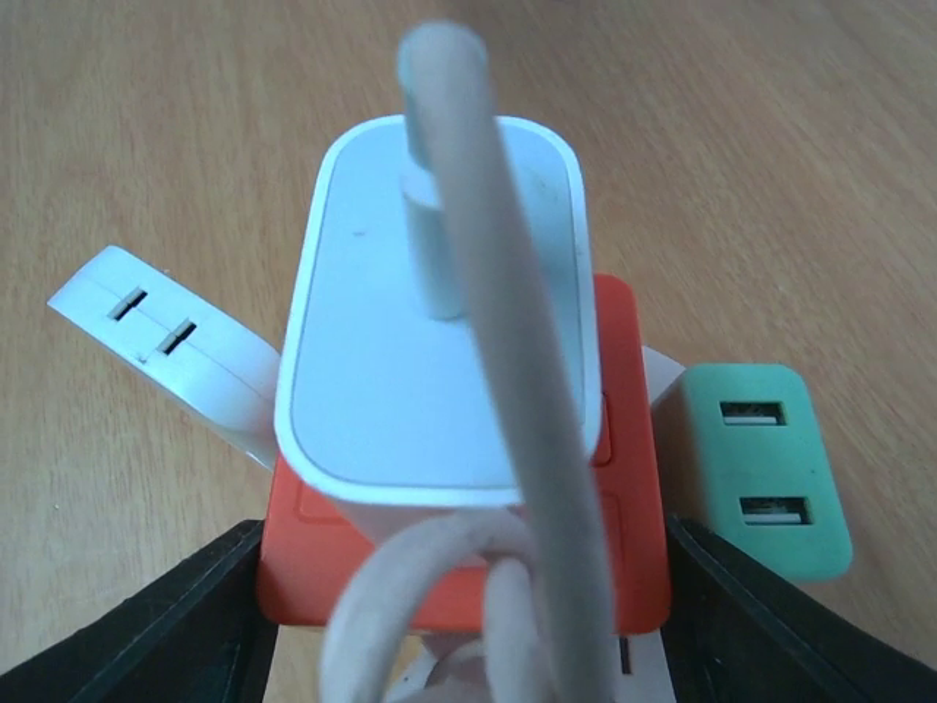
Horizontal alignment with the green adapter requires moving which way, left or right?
Confirmed: right.
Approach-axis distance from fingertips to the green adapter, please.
0.5 inches from the fingertips.
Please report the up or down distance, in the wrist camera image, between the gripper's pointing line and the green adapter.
0.3 inches up in the wrist view.
